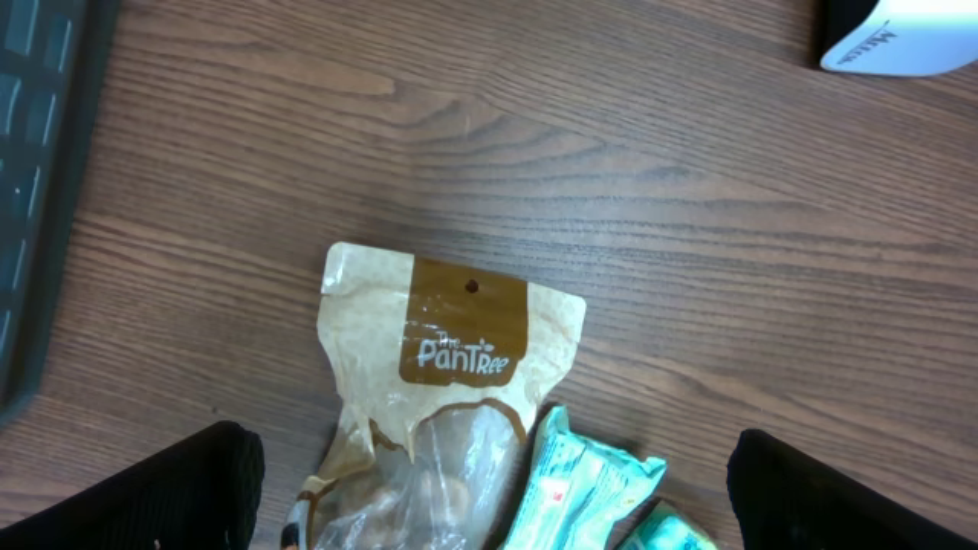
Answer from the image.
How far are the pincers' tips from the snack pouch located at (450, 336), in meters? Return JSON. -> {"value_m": 0.158}
